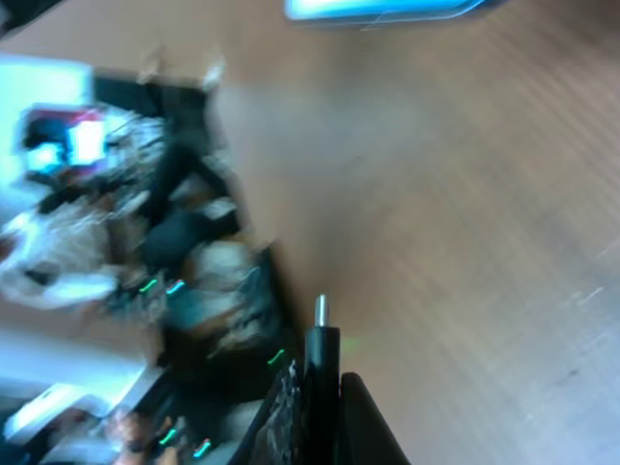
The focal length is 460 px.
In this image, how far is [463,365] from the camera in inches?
10.30

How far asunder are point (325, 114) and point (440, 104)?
0.492ft

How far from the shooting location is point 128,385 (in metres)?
0.385

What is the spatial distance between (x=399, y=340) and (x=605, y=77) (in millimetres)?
203

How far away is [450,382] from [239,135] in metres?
0.464

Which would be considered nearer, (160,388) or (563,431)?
(563,431)

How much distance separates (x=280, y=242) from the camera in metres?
0.511

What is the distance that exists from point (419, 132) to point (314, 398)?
0.786 ft

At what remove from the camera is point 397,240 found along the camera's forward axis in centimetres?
31.4

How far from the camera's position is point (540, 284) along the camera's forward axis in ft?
0.700

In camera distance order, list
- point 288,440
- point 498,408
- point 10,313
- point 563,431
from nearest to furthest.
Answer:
point 288,440, point 563,431, point 498,408, point 10,313

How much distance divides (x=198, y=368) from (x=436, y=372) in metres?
0.230

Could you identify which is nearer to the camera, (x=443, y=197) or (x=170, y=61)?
(x=443, y=197)

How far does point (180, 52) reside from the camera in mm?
760

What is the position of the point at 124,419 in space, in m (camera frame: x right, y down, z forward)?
(-0.158, 0.160, 0.399)

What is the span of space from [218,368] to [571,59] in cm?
37.2

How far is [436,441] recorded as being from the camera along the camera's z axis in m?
0.284

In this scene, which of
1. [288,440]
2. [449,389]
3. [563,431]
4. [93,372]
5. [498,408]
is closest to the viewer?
[288,440]

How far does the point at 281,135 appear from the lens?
497 mm

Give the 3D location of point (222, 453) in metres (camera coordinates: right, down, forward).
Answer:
(-0.078, 0.200, 0.418)

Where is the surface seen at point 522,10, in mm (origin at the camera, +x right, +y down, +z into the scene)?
(105, -110, 218)

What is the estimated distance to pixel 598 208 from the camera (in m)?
0.187

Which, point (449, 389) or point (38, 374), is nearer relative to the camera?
point (449, 389)
